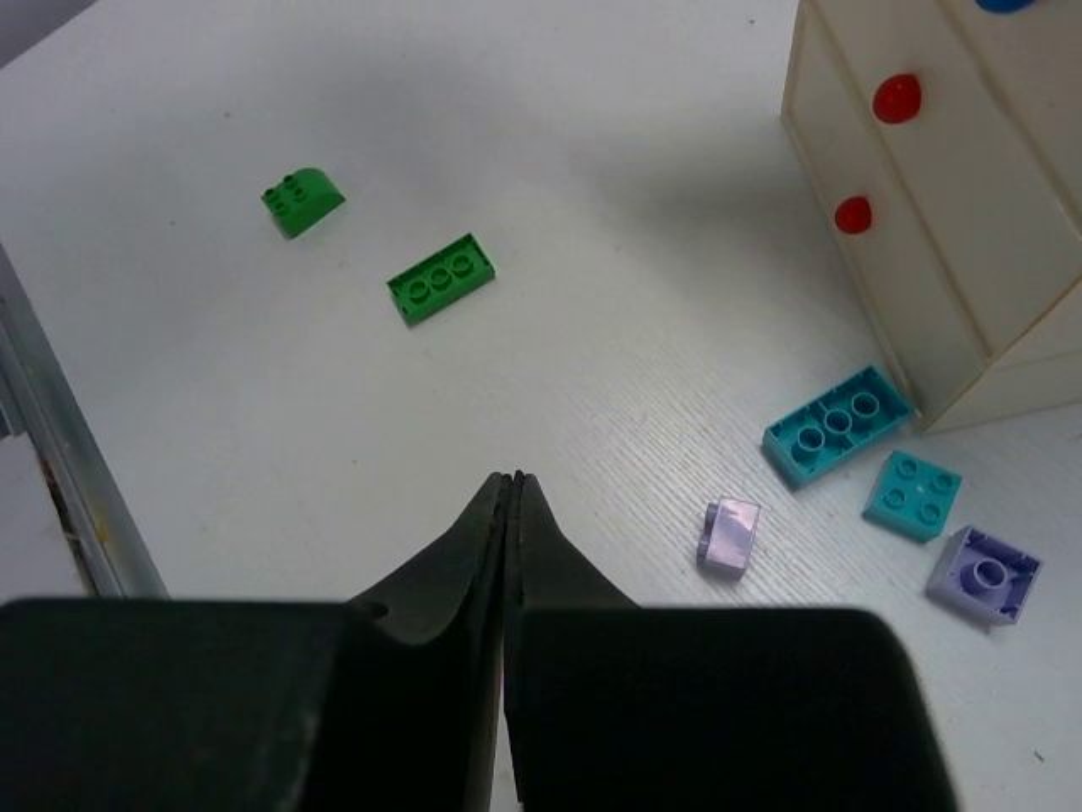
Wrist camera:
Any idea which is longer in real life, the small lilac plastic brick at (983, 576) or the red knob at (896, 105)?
small lilac plastic brick
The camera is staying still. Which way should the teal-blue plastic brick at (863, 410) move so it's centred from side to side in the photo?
left
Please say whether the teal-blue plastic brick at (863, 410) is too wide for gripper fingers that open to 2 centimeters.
yes
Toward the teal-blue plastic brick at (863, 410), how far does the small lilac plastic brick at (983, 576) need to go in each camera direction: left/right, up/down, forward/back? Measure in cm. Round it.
4 left, 8 up and 4 forward
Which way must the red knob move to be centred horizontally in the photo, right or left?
left
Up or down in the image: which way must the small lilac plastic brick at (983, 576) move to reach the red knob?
up
